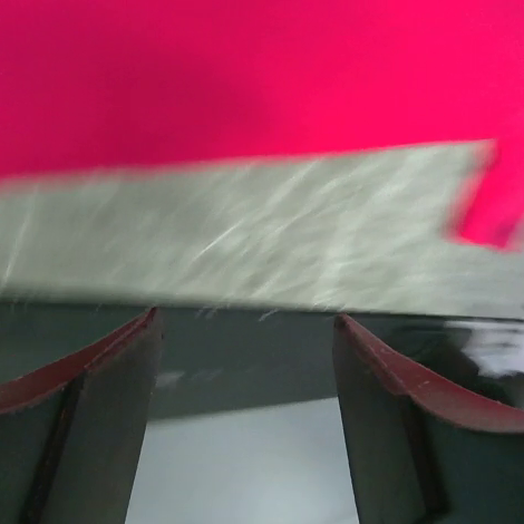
Input: how far forward must the claw go to be level with the red cloth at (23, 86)
In m, please.
Output: About 0.09 m
Input: Gripper needs to go left or right to reach the red cloth?
Output: Left
